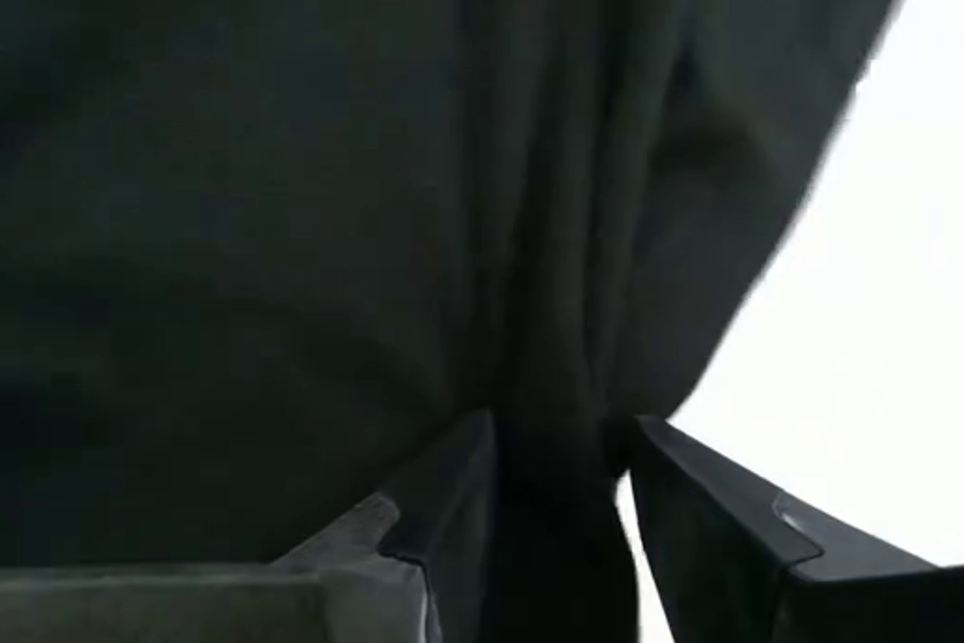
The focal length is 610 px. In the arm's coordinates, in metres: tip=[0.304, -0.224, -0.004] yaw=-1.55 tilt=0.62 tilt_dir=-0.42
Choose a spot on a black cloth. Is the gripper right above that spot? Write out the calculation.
Black cloth: at (552, 448)
Spot straight below the gripper: (547, 447)
Offset right in the picture ≈ 0.002 m
Offset up in the picture ≈ 0.000 m
Picture right, in the arm's axes = (cos(yaw), sin(yaw)) = (cos(-1.55), sin(-1.55)) = (0.021, -1.000)
Picture up, in the arm's axes = (-sin(yaw), cos(yaw)) = (1.000, 0.021)
Move = offset right * picture right + offset up * picture up = 0.002 * (0.021, -1.000) + 0.000 * (1.000, 0.021) = (0.000, -0.002) m
Target = tip + move = (0.304, -0.224) + (0.000, -0.002) = (0.304, -0.226) m
Distance to move = sqrt(0.000^2 + (-0.002)^2) = 0.002 m
Lined up (within 0.02 m)? 0.002 < 0.02, so yes
